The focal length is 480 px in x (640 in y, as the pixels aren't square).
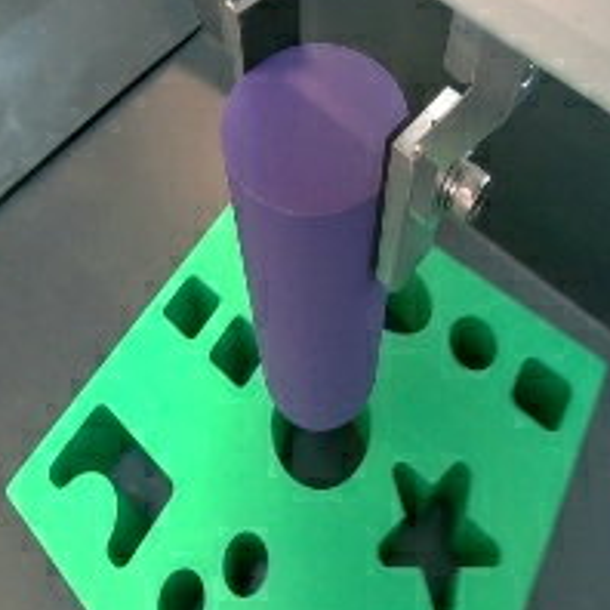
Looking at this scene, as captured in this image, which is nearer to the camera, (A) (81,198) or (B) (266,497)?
(B) (266,497)

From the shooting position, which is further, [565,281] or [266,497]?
[565,281]

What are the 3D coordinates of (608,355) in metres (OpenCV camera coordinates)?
(0.200, 0.025, 0.313)

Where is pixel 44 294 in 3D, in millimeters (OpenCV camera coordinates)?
(-197, -6, 363)

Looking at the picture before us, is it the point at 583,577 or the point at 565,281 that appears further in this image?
the point at 565,281

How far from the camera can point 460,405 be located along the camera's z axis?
25.4cm

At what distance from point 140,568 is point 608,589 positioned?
244 millimetres

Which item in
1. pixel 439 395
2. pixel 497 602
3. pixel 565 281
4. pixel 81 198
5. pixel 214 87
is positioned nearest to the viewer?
pixel 497 602

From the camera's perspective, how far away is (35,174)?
41.6 cm

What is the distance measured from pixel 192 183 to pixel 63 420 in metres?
0.187

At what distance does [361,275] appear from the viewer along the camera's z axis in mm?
135

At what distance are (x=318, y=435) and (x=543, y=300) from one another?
0.173m

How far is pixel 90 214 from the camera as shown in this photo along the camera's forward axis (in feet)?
1.287

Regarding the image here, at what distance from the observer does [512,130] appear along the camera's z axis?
301 mm

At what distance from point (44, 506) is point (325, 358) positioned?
0.582ft

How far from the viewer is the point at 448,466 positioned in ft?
0.792

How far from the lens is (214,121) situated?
427 mm

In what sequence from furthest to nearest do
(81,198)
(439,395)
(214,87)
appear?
1. (214,87)
2. (81,198)
3. (439,395)

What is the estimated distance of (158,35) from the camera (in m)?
0.460

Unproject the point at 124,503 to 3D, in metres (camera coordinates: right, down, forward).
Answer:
(-0.094, 0.078, 0.255)

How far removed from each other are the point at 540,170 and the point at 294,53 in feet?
0.734

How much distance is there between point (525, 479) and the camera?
0.237m

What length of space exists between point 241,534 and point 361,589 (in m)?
0.060
